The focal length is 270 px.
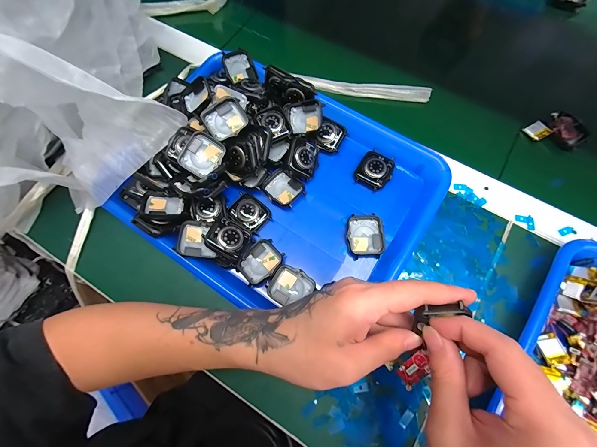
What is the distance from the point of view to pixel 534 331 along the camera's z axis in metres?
0.24

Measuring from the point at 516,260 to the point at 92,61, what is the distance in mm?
513

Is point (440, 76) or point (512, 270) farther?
point (440, 76)

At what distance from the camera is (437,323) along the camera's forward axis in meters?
0.18

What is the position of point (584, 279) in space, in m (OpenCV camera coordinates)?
(0.276, 0.055, 0.259)

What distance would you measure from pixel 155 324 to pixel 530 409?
0.24 metres

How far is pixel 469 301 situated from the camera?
0.596ft

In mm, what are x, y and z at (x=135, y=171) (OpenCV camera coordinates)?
(-170, -54, 279)

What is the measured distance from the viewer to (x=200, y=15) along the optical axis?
425 mm

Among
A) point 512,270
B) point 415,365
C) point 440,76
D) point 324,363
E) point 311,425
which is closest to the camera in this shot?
point 324,363

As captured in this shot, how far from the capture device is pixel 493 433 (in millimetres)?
136

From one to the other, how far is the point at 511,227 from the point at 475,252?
52 mm

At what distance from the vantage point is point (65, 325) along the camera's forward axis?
0.23 m

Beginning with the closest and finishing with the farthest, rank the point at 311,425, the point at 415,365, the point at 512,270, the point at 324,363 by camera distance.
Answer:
the point at 324,363 → the point at 415,365 → the point at 311,425 → the point at 512,270

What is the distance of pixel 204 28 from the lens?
45.1 cm

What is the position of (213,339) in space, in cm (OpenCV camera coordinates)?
(-6.2, 8.6, 19.7)

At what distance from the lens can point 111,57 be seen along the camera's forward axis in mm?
315

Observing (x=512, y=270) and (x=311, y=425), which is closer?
(x=311, y=425)

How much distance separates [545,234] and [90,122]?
0.51m

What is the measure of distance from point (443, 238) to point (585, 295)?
0.432ft

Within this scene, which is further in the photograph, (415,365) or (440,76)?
(440,76)

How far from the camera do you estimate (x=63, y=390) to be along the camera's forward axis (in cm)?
22.0

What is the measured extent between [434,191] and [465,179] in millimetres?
61
